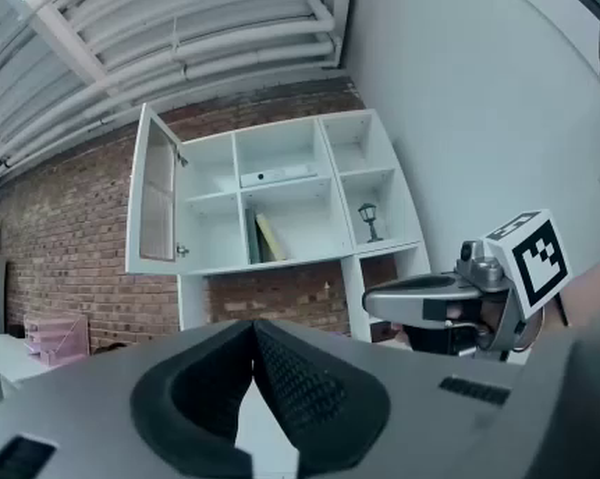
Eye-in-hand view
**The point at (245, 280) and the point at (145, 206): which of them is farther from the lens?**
The point at (245, 280)

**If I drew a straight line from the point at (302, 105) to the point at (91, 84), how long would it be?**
1719 mm

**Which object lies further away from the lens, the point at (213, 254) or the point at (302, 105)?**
The point at (302, 105)

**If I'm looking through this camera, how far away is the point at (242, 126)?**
1250 mm

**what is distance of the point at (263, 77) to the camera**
1245 mm

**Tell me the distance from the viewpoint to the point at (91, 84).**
848 mm

